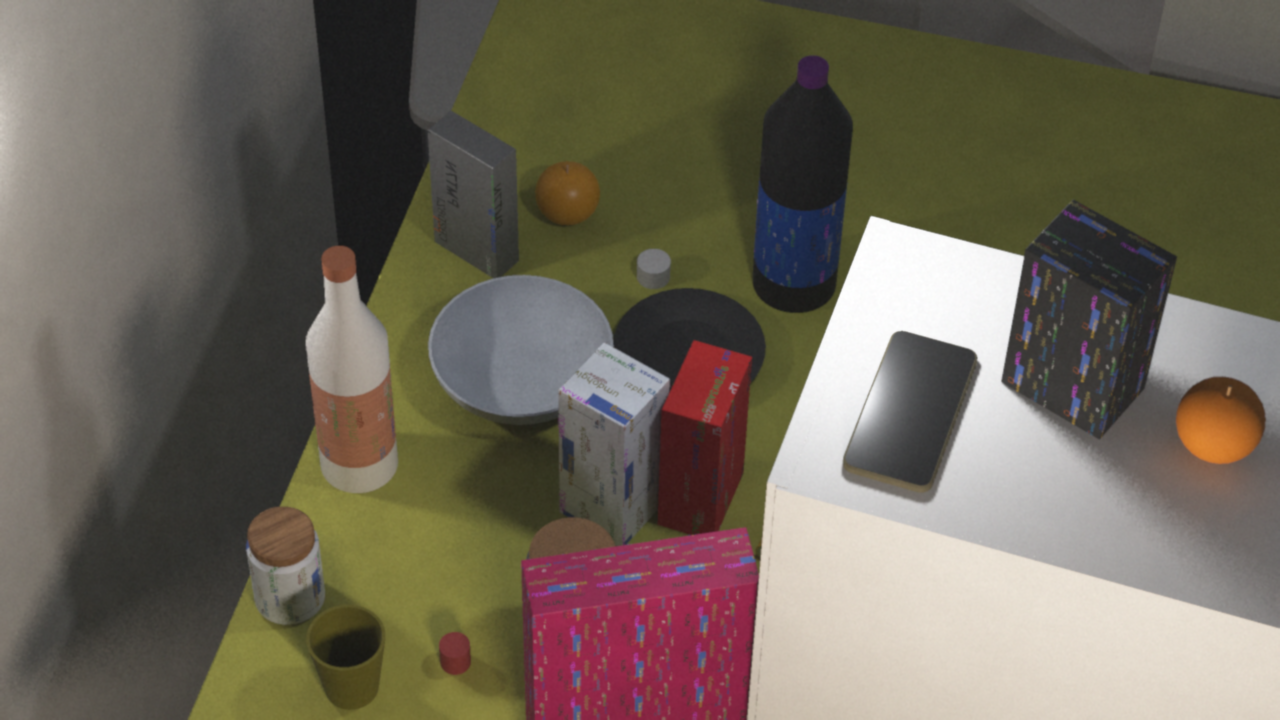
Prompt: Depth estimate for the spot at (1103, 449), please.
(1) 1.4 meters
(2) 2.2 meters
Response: (2) 2.2 meters

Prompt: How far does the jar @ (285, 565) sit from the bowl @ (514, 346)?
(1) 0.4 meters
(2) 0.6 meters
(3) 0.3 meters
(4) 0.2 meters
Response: (1) 0.4 meters

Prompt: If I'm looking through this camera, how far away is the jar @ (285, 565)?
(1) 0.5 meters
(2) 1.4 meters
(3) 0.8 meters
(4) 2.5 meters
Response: (4) 2.5 meters

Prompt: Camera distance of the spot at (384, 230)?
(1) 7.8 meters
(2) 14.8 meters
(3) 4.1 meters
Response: (3) 4.1 meters

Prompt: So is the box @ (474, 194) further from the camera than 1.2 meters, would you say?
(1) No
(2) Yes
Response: (2) Yes

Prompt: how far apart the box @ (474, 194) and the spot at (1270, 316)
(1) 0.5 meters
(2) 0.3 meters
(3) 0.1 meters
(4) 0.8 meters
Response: (4) 0.8 meters

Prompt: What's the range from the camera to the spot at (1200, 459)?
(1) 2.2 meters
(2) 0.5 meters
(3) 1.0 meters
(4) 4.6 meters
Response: (1) 2.2 meters

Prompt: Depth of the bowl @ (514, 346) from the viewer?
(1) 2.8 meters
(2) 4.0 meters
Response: (1) 2.8 meters

